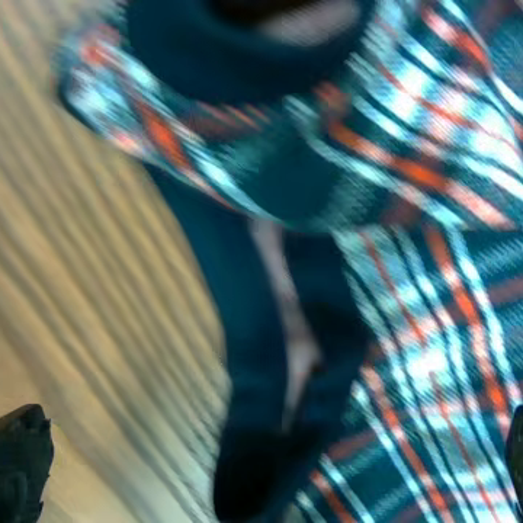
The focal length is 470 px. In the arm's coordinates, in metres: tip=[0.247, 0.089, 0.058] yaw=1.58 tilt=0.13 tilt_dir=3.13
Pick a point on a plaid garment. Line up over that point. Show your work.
Plaid garment: at (512, 157)
Where the gripper would land: (279, 295)
Error right in the picture ≈ 0.071 m
Error up in the picture ≈ 0.047 m
Picture right, in the arm's axes = (cos(yaw), sin(yaw)) = (cos(1.58), sin(1.58)) = (-0.009, 1.000)
Picture up, in the arm's axes = (-sin(yaw), cos(yaw)) = (-1.000, -0.009)
Move = error right × picture right + error up × picture up = 0.071 × (-0.009, 1.000) + 0.047 × (-1.000, -0.009) = (-0.048, 0.071) m
Target = tip + move = (0.247, 0.089) + (-0.048, 0.071) = (0.199, 0.160) m
Distance to move = √((-0.048)² + 0.071²) = 0.086 m
Already lined up (within 0.02 m)? 0.086 ≥ 0.02, so no
